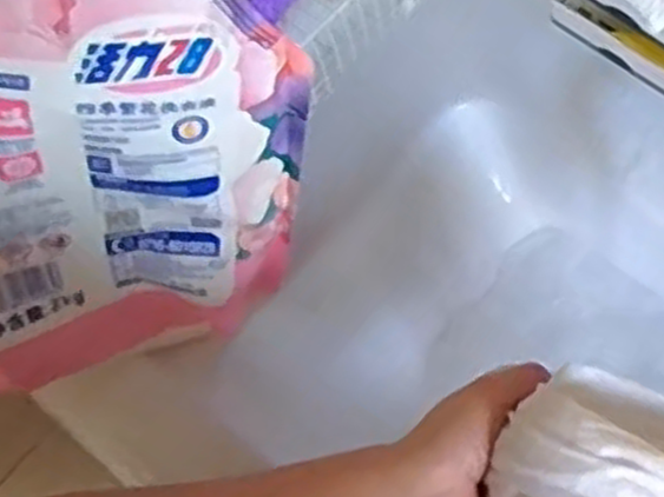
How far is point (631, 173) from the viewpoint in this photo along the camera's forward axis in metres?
0.62

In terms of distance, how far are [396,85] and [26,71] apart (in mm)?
262

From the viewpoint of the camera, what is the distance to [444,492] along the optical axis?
1.456 feet

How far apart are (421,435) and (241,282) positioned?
17.6 cm

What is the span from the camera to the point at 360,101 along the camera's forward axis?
24.60 inches

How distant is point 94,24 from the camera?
1.415 feet

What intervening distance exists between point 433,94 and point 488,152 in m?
0.07

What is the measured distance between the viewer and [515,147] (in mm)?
685

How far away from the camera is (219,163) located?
501 millimetres

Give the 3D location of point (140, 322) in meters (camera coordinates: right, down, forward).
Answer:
(-0.110, 0.044, 0.593)

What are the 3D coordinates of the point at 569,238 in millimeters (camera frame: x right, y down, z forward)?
(195, -8, 706)

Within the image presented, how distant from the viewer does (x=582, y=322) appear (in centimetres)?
69.1

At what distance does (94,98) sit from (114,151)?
0.125 ft

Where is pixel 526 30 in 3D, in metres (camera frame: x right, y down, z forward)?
(0.146, -0.166, 0.647)

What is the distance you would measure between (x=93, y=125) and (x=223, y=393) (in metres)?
0.23

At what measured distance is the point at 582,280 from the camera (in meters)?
0.70

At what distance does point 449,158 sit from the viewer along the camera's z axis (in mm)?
674

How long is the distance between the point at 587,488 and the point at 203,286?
0.28 m
